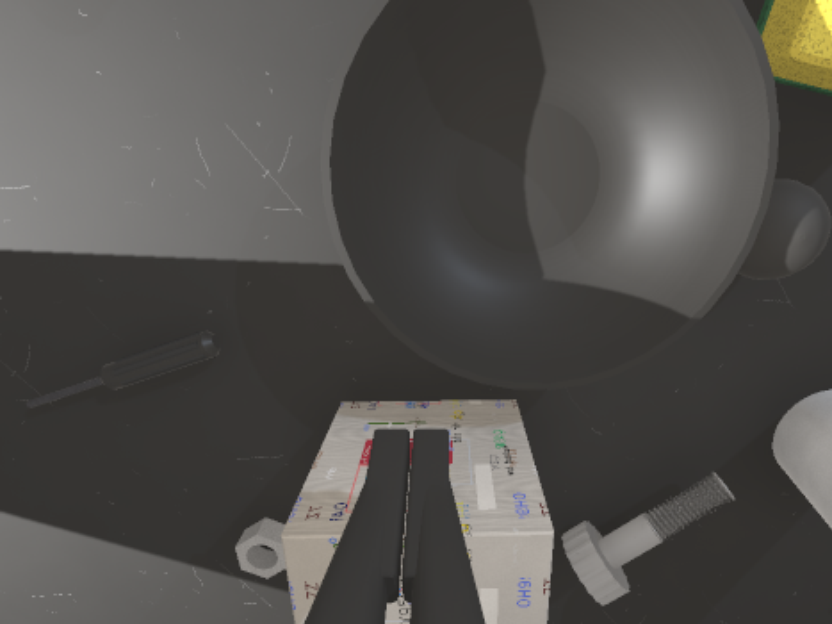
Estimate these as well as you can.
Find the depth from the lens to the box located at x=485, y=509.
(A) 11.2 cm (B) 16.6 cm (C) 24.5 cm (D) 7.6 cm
(B)

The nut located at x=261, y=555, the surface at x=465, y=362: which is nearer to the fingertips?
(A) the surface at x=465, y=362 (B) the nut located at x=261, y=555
(A)

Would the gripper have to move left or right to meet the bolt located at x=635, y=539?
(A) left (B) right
(B)

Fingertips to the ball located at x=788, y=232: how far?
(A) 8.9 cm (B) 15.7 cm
(B)

